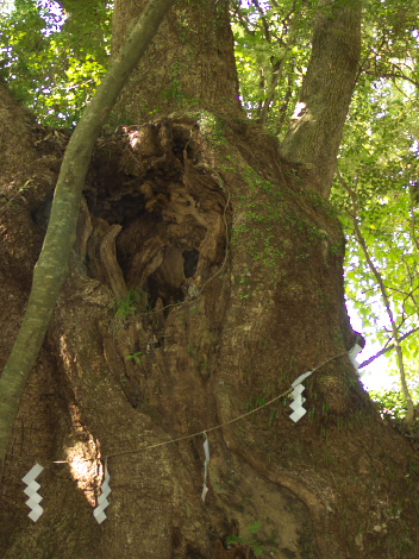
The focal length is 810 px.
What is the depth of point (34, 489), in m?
4.430
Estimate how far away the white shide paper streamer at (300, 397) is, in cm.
454.7
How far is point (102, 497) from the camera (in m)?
4.301
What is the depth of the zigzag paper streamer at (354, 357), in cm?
498.4
